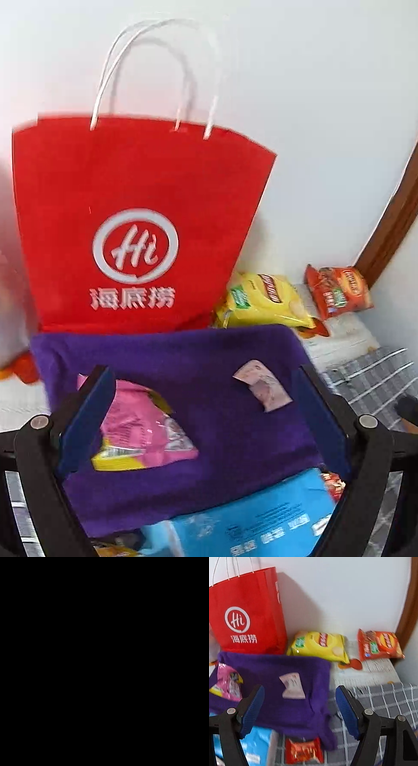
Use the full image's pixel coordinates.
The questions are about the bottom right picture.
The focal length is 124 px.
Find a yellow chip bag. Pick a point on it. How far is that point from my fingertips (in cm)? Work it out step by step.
Where the fingertips would meet: at (301, 688), depth ≈ 12.9 cm
Yellow chip bag: at (319, 646), depth ≈ 37.3 cm
Ahead = object depth - fingertip depth = 37.3 - 12.9 = 24.4 cm
Right of the fingertips ≈ 5.8 cm
Down from the fingertips ≈ -6.3 cm
Distance = sqrt(ahead^2 + right^2 + down^2) = sqrt(24.4^2 + 5.8^2 + (-6.3)^2) = 25.9 cm
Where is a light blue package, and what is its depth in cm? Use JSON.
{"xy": [258, 744], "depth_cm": 15.7}
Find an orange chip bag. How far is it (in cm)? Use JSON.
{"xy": [379, 645], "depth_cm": 36.4}
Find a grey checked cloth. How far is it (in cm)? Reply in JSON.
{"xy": [387, 698], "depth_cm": 25.2}
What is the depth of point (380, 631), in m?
0.39
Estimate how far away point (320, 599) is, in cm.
35.7
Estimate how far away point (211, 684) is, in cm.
28.4
